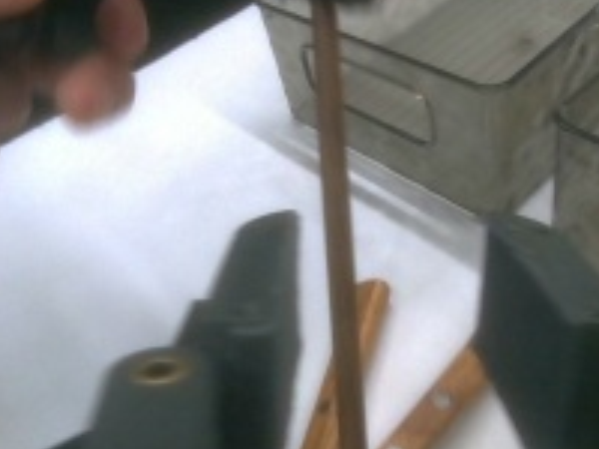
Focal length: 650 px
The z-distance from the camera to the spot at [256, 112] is 15.5 inches.
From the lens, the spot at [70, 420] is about 10.8 inches away.
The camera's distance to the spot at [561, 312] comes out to 2.8 inches.
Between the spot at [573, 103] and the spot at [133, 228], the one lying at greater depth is the spot at [133, 228].
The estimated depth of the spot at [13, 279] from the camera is 13.4 inches.
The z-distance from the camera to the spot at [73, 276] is 13.1 inches.
